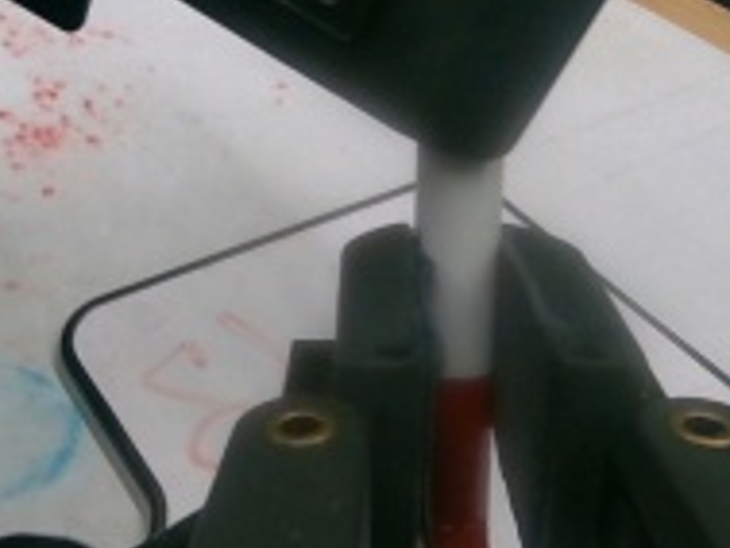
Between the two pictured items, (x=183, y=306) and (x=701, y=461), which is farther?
(x=183, y=306)

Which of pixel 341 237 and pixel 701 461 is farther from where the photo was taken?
pixel 341 237

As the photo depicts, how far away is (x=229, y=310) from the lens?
246 mm

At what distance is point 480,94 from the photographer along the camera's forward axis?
0.08 m

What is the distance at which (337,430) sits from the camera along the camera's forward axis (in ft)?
0.23

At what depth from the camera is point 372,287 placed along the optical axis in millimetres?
89

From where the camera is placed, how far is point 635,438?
70 millimetres

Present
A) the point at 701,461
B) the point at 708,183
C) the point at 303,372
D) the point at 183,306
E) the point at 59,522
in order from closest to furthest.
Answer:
the point at 701,461 < the point at 303,372 < the point at 59,522 < the point at 183,306 < the point at 708,183

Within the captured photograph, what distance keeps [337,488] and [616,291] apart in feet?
0.76

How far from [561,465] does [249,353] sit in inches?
6.53

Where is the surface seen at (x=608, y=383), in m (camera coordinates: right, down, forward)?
(0.022, 0.010, 0.075)

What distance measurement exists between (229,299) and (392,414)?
17.9 cm

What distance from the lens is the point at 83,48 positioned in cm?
35.1

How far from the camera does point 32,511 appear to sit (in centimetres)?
19.6

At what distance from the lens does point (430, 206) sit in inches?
3.88

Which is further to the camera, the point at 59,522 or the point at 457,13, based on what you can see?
the point at 59,522

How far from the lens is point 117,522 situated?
0.643ft

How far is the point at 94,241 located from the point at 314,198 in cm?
7.6

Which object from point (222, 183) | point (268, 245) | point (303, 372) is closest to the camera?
point (303, 372)

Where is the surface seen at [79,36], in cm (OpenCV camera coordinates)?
(-12.1, -10.0, 35.7)

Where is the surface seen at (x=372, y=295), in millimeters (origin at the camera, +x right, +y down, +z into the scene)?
(1, 2, 87)

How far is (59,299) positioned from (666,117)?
268 millimetres

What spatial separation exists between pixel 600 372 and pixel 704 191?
285 millimetres
